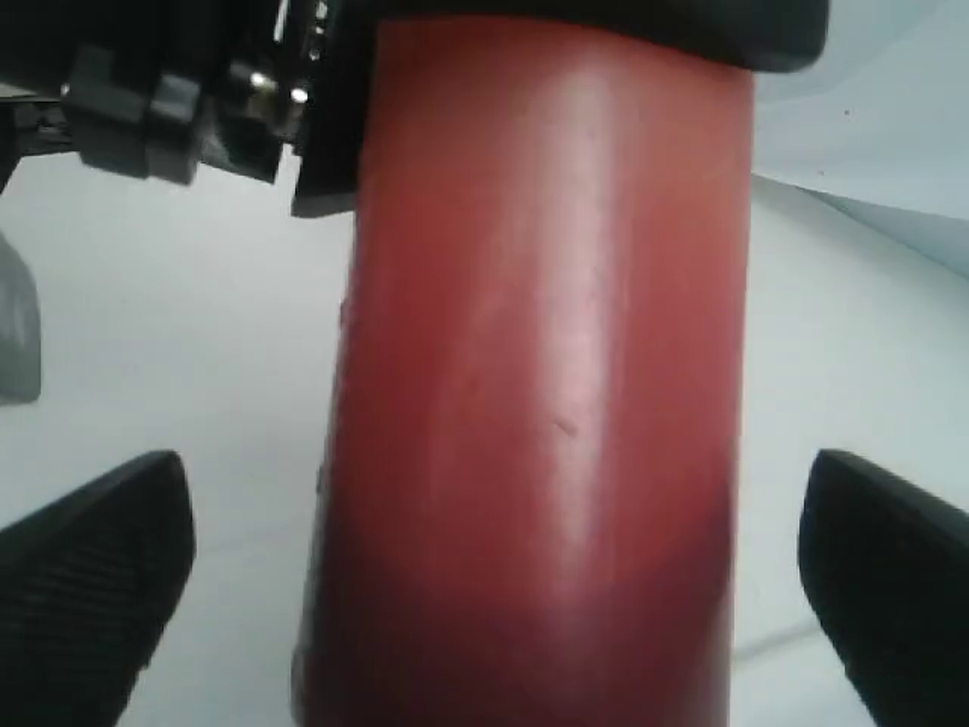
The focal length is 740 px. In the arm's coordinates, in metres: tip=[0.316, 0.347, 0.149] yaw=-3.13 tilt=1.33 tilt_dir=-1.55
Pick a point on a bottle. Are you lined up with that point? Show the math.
Bottle: pixel (544, 394)
Where the gripper would land if it went straight down: (493, 542)
Gap right in the picture ≈ 0.006 m
Gap up in the picture ≈ -0.010 m (measured parallel to the ground, though from here the point appears above the landing spot)
Picture right, in the arm's axes = (cos(yaw), sin(yaw)) = (cos(-3.13), sin(-3.13)) = (-1.000, -0.012)
Picture up, in the arm's axes = (-sin(yaw), cos(yaw)) = (0.012, -1.000)
Move = gap right * picture right + gap up * picture up = 0.006 * (-1.000, -0.012) + (-0.010) * (0.012, -1.000) = (-0.006, 0.010) m
Target = tip + move = (0.316, 0.347) + (-0.006, 0.010) = (0.310, 0.357) m
Length of the move = sqrt((-0.006)^2 + 0.010^2) = 0.012 m
Lined up (within 0.02 m)? 0.012 < 0.02, so yes
